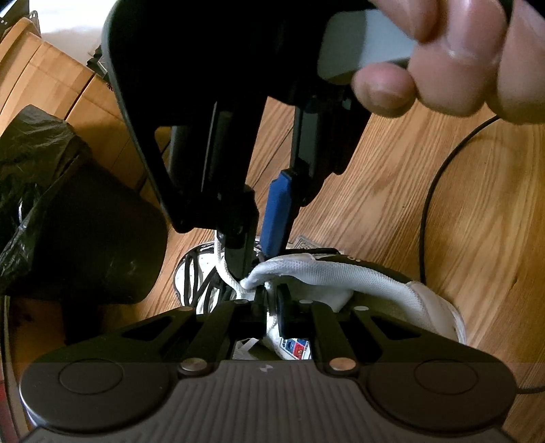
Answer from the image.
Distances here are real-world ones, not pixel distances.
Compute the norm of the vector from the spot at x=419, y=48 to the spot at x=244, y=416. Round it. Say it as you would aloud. Nine centimetres
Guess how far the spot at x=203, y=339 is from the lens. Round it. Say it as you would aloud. Seven centimetres
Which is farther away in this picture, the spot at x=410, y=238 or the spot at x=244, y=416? The spot at x=410, y=238
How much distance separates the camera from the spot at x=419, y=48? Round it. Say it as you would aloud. Four centimetres
